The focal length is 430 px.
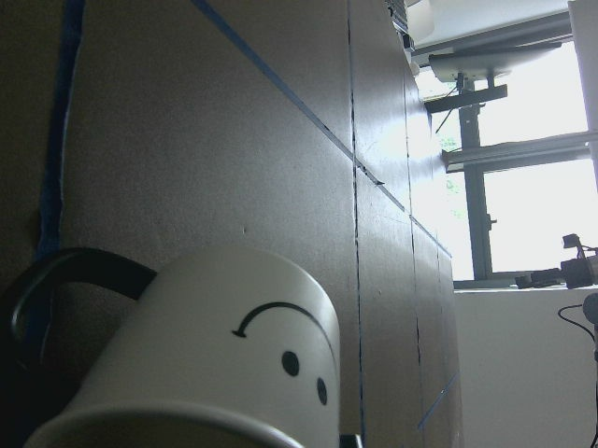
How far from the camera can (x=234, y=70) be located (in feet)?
0.960

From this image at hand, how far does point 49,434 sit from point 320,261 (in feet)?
1.083

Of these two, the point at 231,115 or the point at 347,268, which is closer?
the point at 231,115

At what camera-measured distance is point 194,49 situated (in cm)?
25.3

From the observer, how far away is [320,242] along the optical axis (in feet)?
1.376

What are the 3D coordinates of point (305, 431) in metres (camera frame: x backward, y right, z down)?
(-0.098, 0.001, 0.046)

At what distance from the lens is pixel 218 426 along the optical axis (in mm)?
89

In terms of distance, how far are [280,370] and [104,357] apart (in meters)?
0.044

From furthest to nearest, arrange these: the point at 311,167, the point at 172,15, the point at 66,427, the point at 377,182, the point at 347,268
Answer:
the point at 377,182 → the point at 347,268 → the point at 311,167 → the point at 172,15 → the point at 66,427

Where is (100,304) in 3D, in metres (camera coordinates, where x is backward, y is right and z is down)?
(-0.172, -0.079, 0.031)

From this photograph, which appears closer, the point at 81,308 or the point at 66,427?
the point at 66,427

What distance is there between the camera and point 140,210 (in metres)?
0.200

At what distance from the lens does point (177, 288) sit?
0.127 meters

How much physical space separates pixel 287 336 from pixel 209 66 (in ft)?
0.663

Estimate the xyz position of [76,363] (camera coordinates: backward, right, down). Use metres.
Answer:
(-0.158, -0.081, 0.050)

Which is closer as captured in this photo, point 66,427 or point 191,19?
point 66,427

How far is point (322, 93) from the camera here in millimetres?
461

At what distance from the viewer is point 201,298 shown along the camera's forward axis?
12.1 cm

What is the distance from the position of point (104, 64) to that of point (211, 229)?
0.101 m

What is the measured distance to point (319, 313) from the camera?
139 millimetres

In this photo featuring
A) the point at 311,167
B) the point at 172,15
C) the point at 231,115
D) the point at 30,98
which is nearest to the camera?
the point at 30,98

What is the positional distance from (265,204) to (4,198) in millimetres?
189

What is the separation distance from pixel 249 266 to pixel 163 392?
0.176 ft
